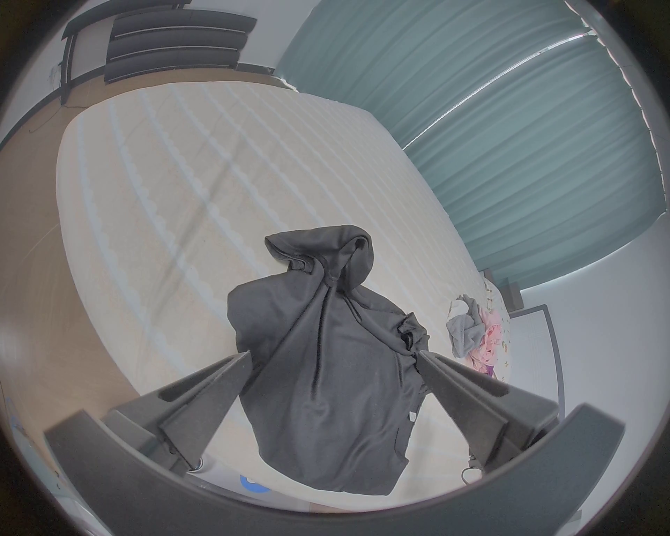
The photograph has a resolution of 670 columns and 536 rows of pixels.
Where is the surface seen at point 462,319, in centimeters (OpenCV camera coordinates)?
(43.3, 17.7, 51.9)

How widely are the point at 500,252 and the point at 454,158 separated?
2.953 feet

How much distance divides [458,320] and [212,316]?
65.9 cm

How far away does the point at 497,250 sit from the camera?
4.130 feet

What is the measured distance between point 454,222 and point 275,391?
5.587 feet

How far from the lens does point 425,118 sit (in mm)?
1015

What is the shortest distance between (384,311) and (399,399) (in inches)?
7.23

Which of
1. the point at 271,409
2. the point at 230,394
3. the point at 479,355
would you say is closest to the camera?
the point at 230,394

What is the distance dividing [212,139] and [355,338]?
17.65 inches

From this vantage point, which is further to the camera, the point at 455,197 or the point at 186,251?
the point at 455,197

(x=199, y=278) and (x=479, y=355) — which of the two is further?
(x=479, y=355)

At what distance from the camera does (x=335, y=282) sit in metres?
0.257

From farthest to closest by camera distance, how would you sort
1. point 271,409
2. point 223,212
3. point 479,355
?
point 479,355
point 223,212
point 271,409

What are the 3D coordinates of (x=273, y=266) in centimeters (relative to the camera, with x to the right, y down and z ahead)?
(-8.8, -0.2, 25.5)

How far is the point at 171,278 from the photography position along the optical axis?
0.168 m

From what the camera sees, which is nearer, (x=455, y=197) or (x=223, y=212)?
(x=223, y=212)

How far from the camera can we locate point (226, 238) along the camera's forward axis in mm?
226

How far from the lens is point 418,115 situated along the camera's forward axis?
1.030 m

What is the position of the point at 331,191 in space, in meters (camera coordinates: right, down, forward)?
(-0.006, -0.174, 0.393)

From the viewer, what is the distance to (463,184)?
115.3 centimetres

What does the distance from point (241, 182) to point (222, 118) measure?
20.1 cm

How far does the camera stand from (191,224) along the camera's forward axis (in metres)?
0.200

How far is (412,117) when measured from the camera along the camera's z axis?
1061mm
